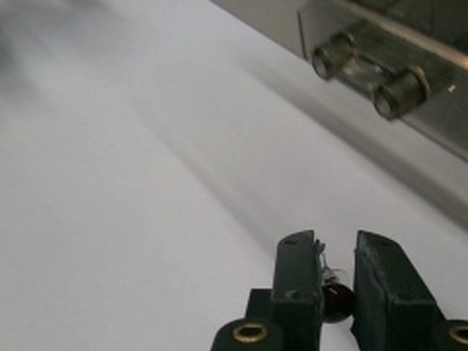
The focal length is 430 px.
Seen from the camera, the small dark red bead located at <340, 297> lies at a depth of 9.3 cm.
